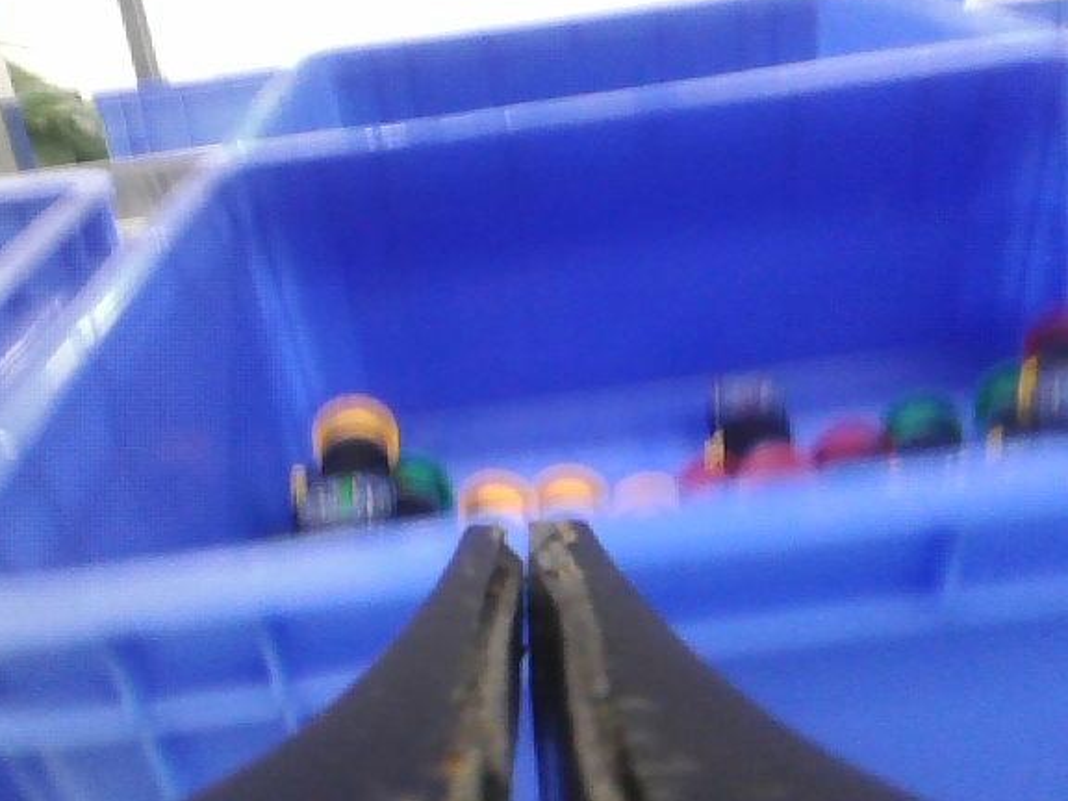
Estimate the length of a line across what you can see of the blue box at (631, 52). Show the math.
True size ≈ 5.6 cm
Edges: (627, 13), (636, 84)
Size in pixels = √((636 - 627)² + (84 - 13)²) = 72 px
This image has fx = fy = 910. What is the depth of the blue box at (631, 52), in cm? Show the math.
Depth = focal length · true size / size in pixels = 910 · 5.6 / 72 = 70.8 cm
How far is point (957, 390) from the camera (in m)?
0.475
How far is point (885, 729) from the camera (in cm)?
20.3
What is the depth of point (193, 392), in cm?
34.8
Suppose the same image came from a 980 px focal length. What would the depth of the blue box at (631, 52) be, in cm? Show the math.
Depth = focal length · true size / size in pixels = 980 · 5.6 / 72 = 76.2 cm
